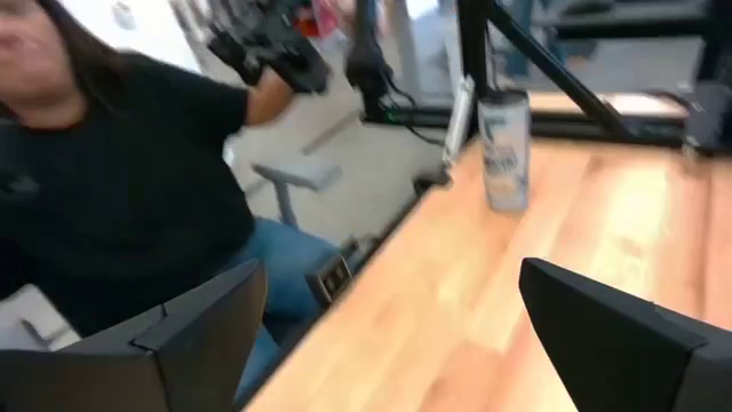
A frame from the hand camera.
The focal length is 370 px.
How much distance separates the camera from the point at x=519, y=264?
=> Roughly 432 mm.
Quick one: depth of the point at x=459, y=260?
=> Roughly 459 mm.
Depth estimate for the point at x=580, y=252, please.
=> Roughly 424 mm.
